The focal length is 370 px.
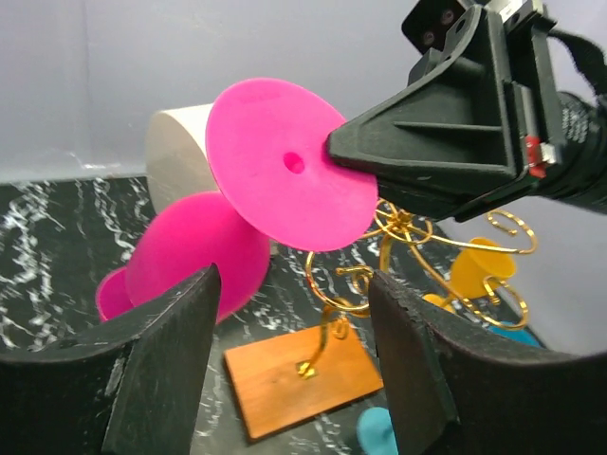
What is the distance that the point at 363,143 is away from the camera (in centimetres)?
15.4

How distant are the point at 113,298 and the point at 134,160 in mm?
418

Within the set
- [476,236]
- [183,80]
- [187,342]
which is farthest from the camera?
[476,236]

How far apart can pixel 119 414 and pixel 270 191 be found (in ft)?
0.267

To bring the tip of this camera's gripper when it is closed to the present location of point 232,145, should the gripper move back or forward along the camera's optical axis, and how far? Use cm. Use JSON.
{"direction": "back", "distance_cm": 2.2}

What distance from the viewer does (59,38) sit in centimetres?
54.3

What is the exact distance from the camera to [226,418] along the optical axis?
0.471 metres

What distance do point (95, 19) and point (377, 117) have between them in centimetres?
57.7

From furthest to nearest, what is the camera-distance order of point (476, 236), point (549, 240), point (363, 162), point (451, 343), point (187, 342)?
point (476, 236), point (549, 240), point (363, 162), point (187, 342), point (451, 343)

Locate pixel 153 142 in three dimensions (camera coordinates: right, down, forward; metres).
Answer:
(-0.214, -0.130, 0.551)

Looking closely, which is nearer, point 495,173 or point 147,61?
point 495,173

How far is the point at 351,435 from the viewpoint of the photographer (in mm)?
502

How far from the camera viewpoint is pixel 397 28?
2.615ft

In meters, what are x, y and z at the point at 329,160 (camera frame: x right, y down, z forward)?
(0.013, -0.028, 0.151)

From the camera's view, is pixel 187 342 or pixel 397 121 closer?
pixel 187 342

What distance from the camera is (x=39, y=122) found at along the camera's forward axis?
23.96 inches

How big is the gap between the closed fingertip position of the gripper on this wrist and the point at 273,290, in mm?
493

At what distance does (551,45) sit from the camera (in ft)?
2.269

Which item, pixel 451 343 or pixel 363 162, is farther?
pixel 363 162

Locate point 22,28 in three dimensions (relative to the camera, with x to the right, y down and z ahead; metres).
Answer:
(-0.385, -0.283, 0.515)

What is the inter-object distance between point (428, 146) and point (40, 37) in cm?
61.5

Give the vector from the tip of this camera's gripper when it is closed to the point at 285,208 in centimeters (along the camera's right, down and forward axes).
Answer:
(-0.2, -2.7, -1.9)

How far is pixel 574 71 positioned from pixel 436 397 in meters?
0.822

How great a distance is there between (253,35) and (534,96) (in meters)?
0.612

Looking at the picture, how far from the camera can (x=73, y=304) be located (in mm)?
515

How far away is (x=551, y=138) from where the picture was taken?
158mm

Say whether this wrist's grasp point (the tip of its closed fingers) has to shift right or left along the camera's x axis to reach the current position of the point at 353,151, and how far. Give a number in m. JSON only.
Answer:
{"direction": "right", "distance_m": 0.025}
